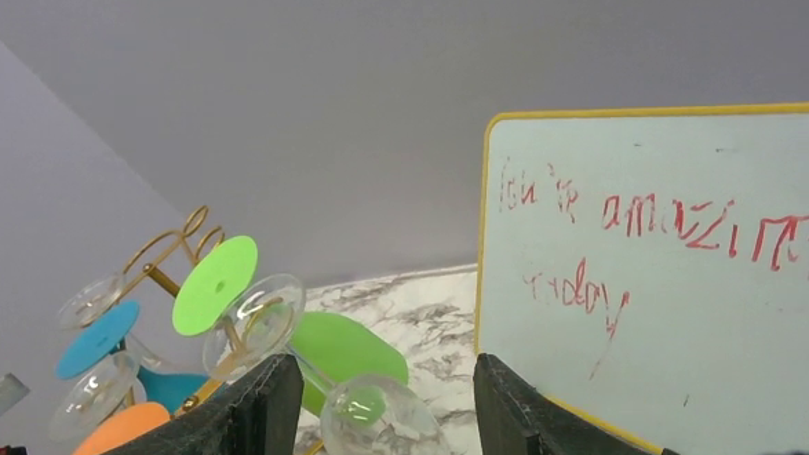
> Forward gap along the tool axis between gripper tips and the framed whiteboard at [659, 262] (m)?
0.216 m
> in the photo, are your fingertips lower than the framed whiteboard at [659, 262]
yes
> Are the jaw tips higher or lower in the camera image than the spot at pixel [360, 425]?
higher
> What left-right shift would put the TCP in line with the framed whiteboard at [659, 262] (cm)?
21.0 cm right
